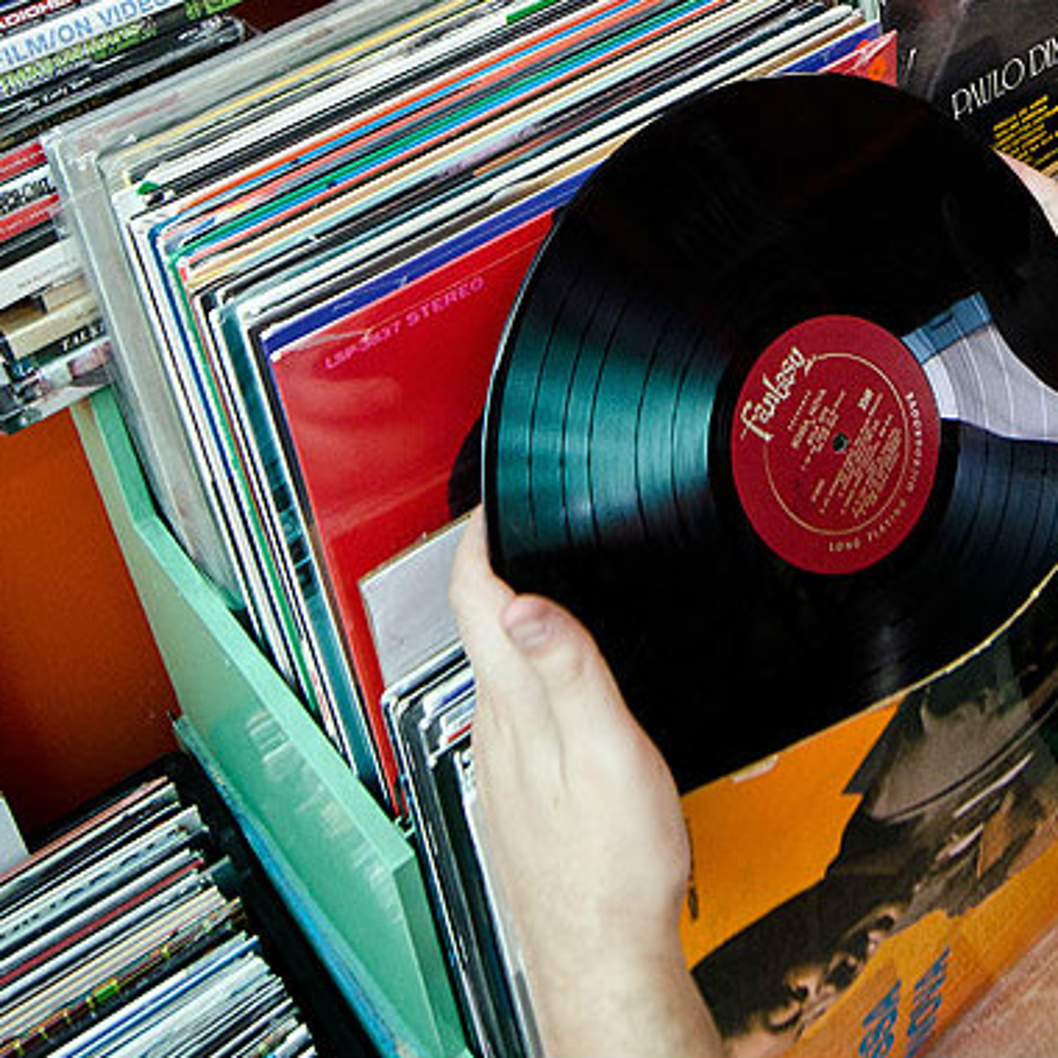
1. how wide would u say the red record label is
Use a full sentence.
The true width of the red record label is 10.1cm.
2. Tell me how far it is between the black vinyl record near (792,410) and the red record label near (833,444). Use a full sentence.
Measured in 3D, the distance from the black vinyl record near (792,410) to the red record label near (833,444) is 2.6cm.
